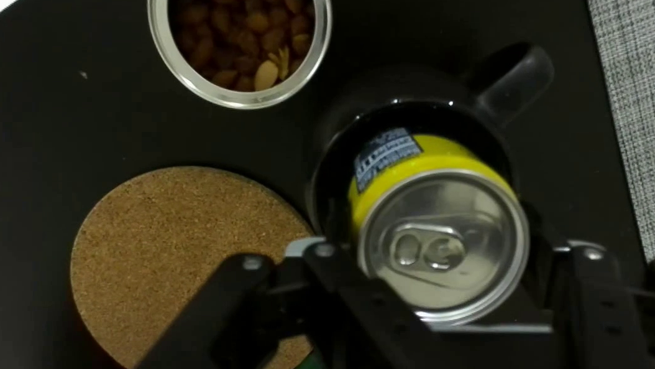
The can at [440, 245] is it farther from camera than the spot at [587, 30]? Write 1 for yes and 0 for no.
0
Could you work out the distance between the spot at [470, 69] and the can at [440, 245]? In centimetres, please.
14.1cm.
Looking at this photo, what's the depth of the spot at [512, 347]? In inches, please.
3.6in.
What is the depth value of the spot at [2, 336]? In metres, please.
0.358m.
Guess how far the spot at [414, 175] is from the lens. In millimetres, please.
139mm.
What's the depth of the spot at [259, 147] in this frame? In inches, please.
11.8in.
